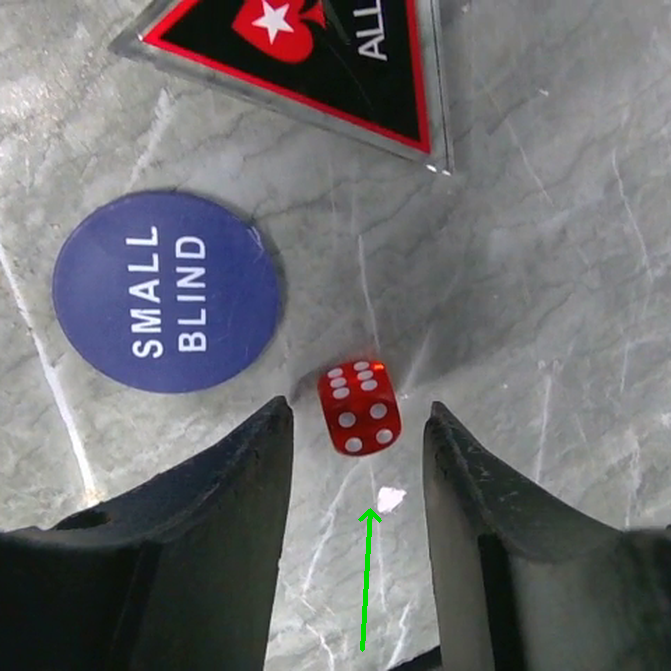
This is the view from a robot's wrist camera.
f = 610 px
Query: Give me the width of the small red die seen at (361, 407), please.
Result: 0.017 m
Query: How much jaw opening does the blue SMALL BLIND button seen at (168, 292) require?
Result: 0.049 m
